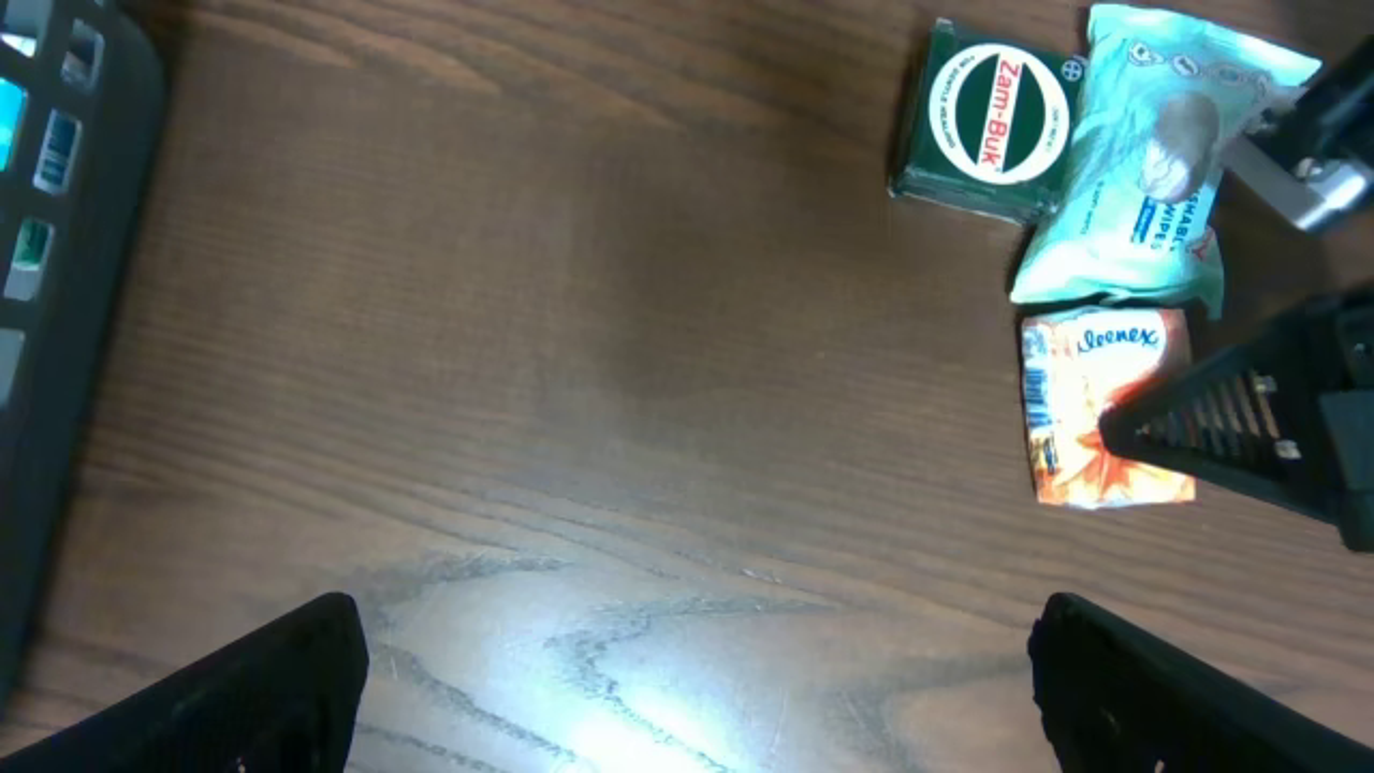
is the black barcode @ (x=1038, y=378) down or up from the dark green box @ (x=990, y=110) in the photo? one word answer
down
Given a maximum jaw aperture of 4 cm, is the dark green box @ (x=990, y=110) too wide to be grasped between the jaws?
yep
